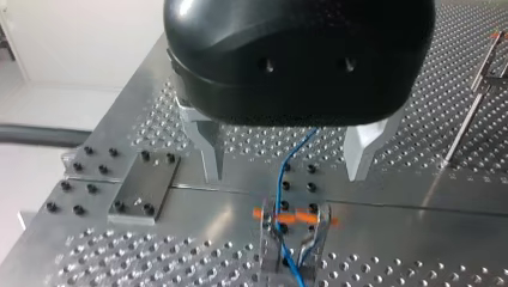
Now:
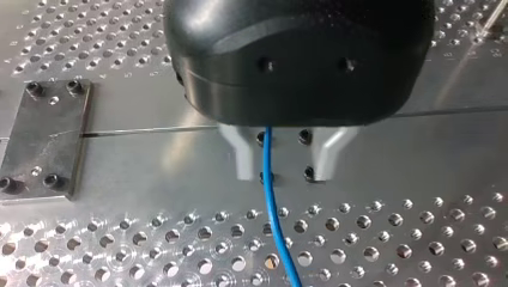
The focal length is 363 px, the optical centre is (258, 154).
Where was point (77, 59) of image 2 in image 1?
[172, 142]
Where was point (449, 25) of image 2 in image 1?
[422, 155]
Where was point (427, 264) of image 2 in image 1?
out of view
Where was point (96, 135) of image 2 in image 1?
[178, 188]
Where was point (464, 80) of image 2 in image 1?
[427, 190]
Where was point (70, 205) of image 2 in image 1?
[154, 225]
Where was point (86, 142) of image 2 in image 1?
[171, 191]
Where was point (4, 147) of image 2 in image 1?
[120, 185]
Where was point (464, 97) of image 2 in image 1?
[425, 200]
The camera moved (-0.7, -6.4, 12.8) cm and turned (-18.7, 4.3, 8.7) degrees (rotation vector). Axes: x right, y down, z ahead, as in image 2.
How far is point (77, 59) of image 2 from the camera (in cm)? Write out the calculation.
Same point in image 1: (172, 142)
Lens distortion: small
Corrected for the turn = (172, 142) rotated by (18.7, -4.3, -8.7) degrees = (126, 33)
Disparity in x = 126 − 77 = 49 px
Pixels from centre = 126 − 258 = -132 px
Depth = (focal length × move right − pixels from centre × move ahead) / disparity = (363 × (-0.7) − (-132) × 12.8) / 49 = (-254.1 − (-1689.6)) / 49 = 1435.5 / 49 = 29.3 cm
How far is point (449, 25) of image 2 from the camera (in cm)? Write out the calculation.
Same point in image 1: (422, 155)
Lens distortion: small
Corrected for the turn = (422, 155) rotated by (18.7, -4.3, -8.7) degrees = (389, 10)
Disparity in x = 389 − 449 = -60 px
Pixels from centre = 389 − 258 = 131 px
Depth = (focal length × move right − pixels from centre × move ahead) / disparity = (363 × (-0.7) − 131 × 12.8) / (-60) = (-254.1 − 1676.8) / (-60) = -1930.9 / (-60) = 32.2 cm
